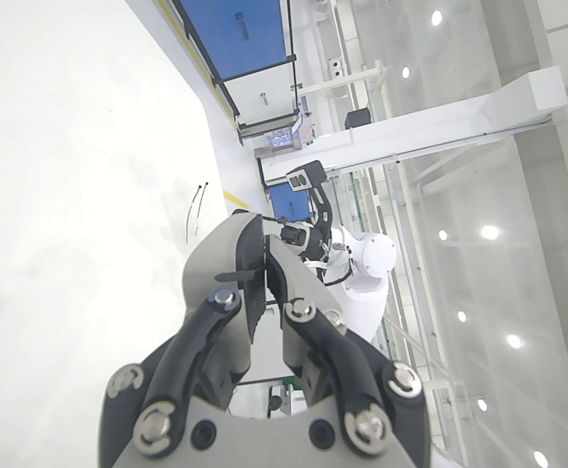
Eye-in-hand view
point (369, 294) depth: 1.6 feet
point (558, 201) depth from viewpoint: 9.4 feet
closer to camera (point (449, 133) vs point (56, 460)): point (56, 460)
